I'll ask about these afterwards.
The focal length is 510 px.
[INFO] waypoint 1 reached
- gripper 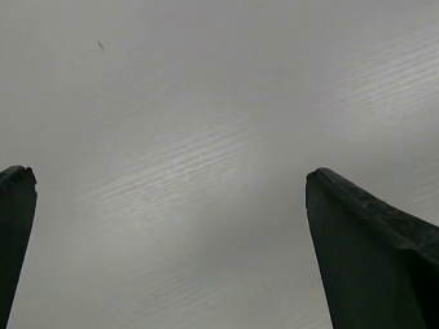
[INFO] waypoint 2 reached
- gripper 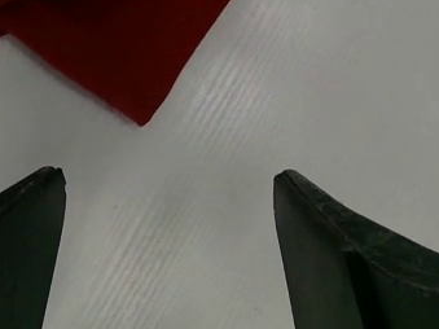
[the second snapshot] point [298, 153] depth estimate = 0.245m
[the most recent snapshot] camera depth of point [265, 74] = 0.232m
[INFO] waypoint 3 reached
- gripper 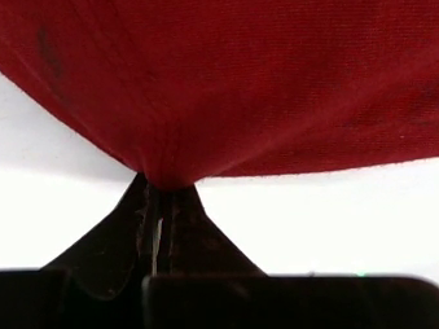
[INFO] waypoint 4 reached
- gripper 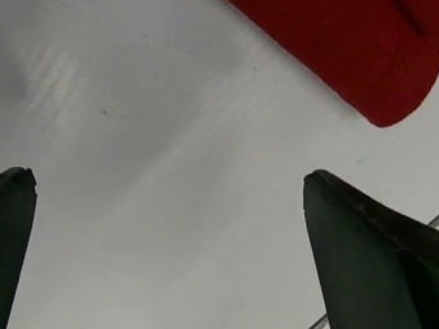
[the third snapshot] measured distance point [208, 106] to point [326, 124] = 0.030m
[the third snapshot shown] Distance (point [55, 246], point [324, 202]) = 0.105m
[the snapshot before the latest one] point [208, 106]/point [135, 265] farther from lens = Point [208, 106]
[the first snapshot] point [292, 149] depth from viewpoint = 0.358m
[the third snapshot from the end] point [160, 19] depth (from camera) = 0.193m
